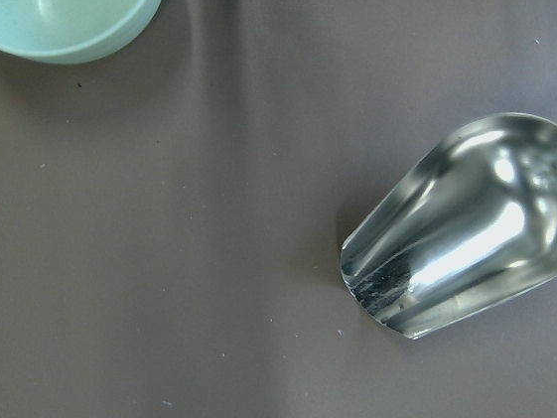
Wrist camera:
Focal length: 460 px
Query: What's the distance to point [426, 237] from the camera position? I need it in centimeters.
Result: 27.5
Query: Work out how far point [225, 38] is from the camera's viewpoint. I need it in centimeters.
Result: 30.5
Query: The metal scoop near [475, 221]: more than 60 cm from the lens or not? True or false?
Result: False
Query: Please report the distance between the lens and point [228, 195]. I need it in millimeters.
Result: 298
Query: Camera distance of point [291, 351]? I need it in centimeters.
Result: 29.1
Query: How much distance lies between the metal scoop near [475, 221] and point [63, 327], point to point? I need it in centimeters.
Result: 26.6
